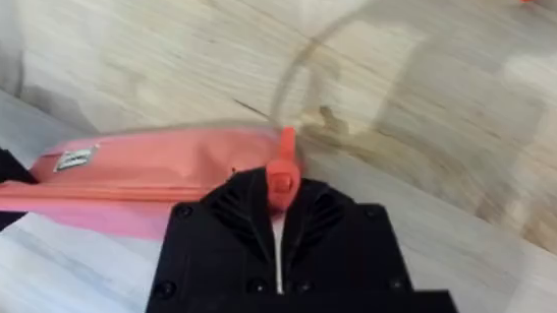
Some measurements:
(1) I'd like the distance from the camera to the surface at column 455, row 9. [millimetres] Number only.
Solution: 241
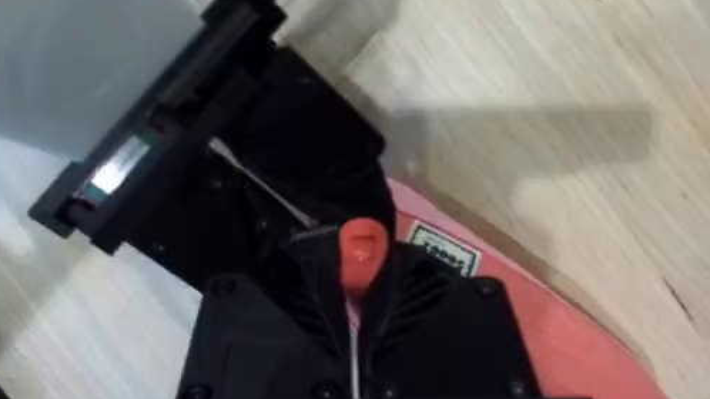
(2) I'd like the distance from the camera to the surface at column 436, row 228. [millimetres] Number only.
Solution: 231
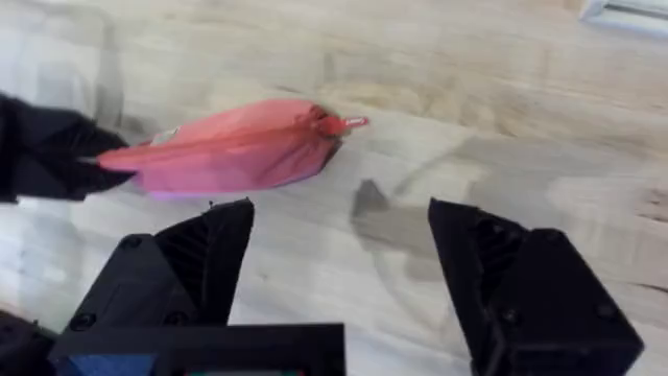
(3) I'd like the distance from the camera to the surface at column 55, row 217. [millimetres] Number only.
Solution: 500
